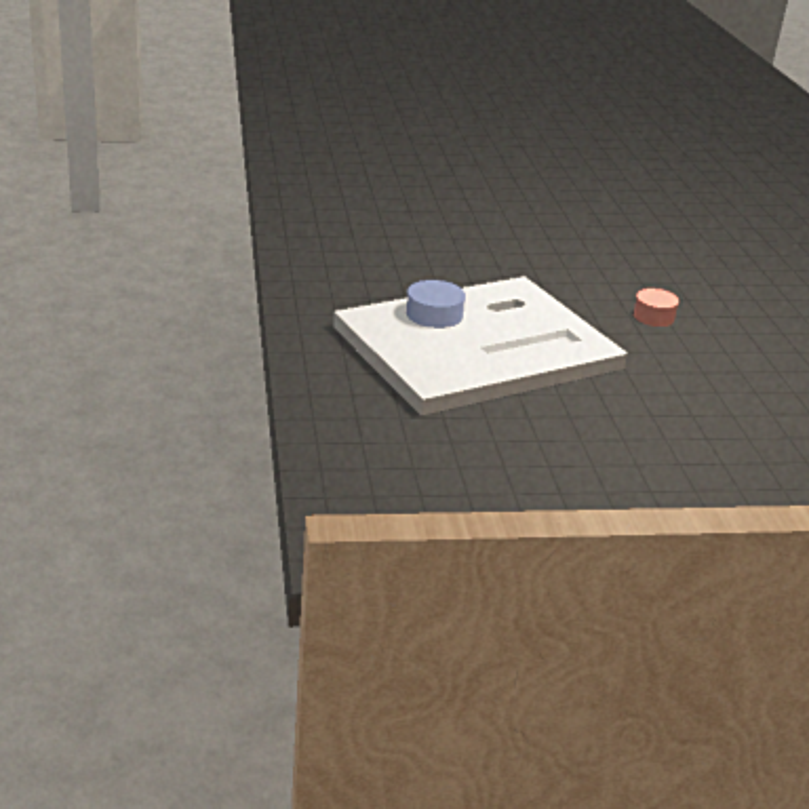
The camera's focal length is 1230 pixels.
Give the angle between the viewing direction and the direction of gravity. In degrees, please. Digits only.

58

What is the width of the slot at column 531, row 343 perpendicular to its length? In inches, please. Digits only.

1

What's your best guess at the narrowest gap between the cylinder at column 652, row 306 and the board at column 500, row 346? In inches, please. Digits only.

3

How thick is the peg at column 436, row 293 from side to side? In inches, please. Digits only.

2

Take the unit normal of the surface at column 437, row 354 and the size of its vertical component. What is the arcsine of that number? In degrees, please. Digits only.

90

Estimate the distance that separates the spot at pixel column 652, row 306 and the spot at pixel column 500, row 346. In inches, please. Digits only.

7

